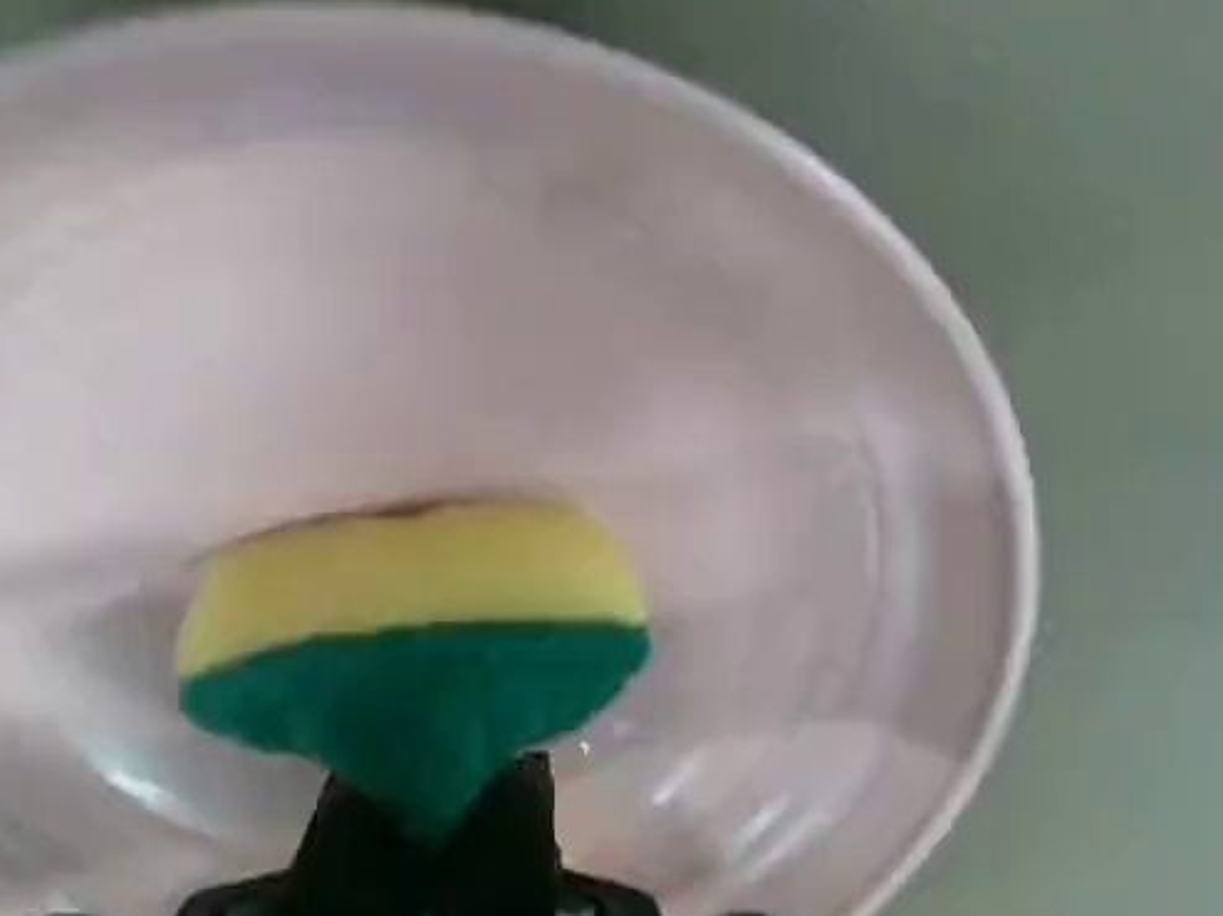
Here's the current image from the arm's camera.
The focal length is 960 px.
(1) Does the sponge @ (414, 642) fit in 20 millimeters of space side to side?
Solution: nope
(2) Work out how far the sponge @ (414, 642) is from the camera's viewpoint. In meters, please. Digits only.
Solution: 0.138
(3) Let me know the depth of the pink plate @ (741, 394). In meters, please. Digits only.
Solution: 0.139
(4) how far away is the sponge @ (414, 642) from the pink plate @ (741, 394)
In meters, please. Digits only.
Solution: 0.059
